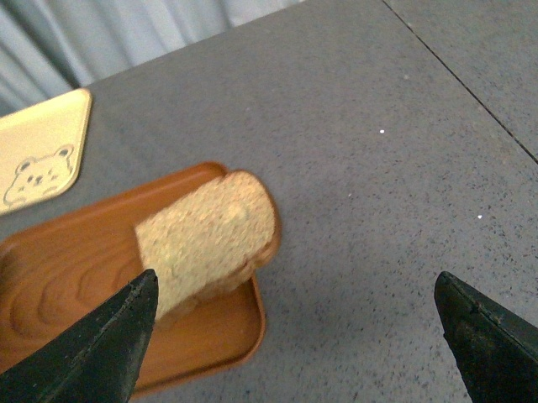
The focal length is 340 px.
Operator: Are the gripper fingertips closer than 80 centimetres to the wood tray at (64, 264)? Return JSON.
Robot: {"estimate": true}
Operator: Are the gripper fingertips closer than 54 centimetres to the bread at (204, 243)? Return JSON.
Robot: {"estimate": true}
